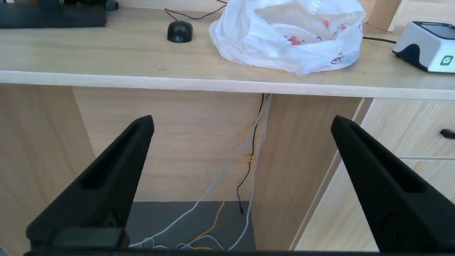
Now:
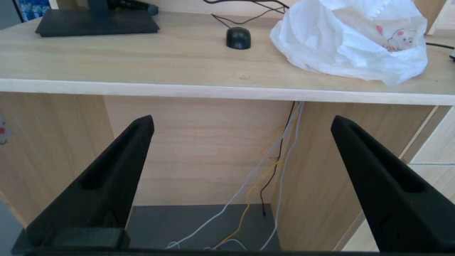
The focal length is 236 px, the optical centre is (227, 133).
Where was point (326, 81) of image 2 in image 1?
[246, 72]
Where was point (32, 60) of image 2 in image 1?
out of view
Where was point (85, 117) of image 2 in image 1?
[49, 111]
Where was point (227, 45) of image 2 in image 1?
[168, 38]
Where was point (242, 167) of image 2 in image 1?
[216, 163]
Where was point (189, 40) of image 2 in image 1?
[133, 34]
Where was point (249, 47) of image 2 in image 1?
[189, 40]
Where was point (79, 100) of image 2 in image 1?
[41, 94]
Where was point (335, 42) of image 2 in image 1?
[248, 33]
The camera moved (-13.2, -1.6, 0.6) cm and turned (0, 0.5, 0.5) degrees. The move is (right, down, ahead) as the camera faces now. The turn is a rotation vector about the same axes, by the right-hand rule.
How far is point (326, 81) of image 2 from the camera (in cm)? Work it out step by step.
Match in image 1: (246, 72)
Lens distortion: small
Corrected for the turn = (246, 72) rotated by (0, -0.5, -0.5) degrees = (243, 72)
Shift in x = 243 - 326 = -83 px
Pixels from centre = 243 - 227 = 16 px
Depth = (focal length * move right - pixels from centre * move ahead) / shift = (236 * (-13.2) - 16 * 0.6) / (-83) = (-3115.2 - 9.6) / (-83) = -3124.8 / (-83) = 37.6 cm
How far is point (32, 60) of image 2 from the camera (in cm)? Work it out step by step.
Match in image 1: out of view, so can't triangulate
Estimated depth ~ 36.3 cm
